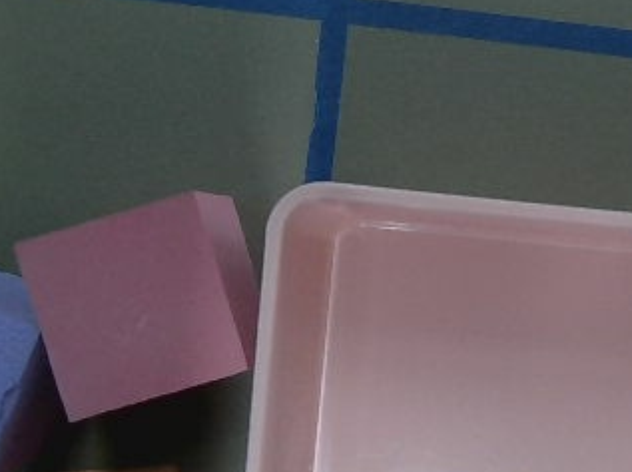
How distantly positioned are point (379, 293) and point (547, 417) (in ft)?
0.267

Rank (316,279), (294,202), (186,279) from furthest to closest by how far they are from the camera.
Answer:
(316,279)
(186,279)
(294,202)

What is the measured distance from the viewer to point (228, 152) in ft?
1.180

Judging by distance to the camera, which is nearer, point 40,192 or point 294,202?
point 294,202

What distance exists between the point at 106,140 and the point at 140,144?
0.042ft

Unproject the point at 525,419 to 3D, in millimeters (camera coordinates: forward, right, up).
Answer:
(349, 81, -71)

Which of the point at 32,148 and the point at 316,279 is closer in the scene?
the point at 316,279

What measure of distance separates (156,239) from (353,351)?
0.093 m

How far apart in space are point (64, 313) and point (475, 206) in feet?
0.457

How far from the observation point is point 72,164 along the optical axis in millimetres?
365

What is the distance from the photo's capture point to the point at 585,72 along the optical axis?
1.135 feet

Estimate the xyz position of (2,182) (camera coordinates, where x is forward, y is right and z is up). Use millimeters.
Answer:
(368, -117, 20)

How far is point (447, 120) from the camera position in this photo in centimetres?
35.2

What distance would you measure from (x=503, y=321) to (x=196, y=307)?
0.120 metres

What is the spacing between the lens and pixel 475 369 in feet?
1.149

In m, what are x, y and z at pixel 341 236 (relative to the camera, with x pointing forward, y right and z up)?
(0.353, 0.010, 0.000)

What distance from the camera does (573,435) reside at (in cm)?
34.7

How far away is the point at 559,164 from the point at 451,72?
5.4 centimetres

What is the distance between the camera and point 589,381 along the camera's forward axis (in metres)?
0.346

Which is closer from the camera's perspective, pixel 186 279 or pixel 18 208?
pixel 186 279

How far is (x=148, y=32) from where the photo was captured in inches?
14.23

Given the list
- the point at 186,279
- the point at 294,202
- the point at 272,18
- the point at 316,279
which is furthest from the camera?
the point at 272,18

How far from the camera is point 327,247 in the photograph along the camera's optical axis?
1.139 feet
